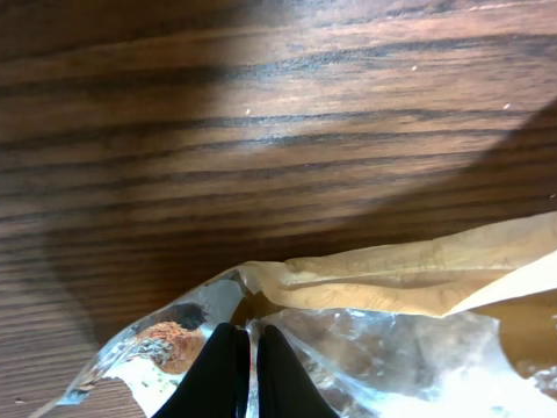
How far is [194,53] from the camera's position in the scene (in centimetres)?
6.4

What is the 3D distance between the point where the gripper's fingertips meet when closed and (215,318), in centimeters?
1.0

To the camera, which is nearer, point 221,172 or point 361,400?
point 221,172

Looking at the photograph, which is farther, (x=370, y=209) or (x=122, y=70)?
(x=370, y=209)

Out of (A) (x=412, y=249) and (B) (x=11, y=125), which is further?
(A) (x=412, y=249)

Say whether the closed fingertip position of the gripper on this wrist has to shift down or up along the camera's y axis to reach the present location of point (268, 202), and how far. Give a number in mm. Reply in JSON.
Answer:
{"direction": "up", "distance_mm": 35}

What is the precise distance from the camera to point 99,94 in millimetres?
65

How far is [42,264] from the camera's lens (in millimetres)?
86

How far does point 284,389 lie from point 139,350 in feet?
0.199

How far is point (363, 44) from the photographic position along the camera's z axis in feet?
0.229

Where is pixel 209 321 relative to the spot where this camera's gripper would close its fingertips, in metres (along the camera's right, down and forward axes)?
(-0.010, -0.004, 0.004)

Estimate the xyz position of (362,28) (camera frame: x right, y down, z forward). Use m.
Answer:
(0.015, -0.032, 0.068)

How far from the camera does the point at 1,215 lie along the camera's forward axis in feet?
0.248

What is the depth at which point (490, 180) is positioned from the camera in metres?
0.098

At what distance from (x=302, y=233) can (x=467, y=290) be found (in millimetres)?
49

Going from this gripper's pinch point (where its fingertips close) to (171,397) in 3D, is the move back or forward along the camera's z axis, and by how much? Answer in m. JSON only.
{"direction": "back", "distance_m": 0.035}

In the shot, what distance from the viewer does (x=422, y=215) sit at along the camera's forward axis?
0.101 m

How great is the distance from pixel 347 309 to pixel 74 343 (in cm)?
8.0

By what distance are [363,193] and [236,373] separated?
0.050 m

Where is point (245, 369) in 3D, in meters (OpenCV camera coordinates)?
(-0.007, 0.035, 0.081)

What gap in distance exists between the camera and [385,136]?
83mm

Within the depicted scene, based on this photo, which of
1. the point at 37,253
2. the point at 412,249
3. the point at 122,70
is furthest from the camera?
the point at 412,249

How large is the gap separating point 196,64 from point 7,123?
3.6 centimetres

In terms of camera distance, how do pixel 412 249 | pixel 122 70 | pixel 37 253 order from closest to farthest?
pixel 122 70 → pixel 37 253 → pixel 412 249

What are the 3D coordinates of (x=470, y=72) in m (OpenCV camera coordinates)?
(0.038, -0.027, 0.078)

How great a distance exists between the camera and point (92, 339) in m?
0.106

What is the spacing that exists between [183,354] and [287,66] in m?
0.081
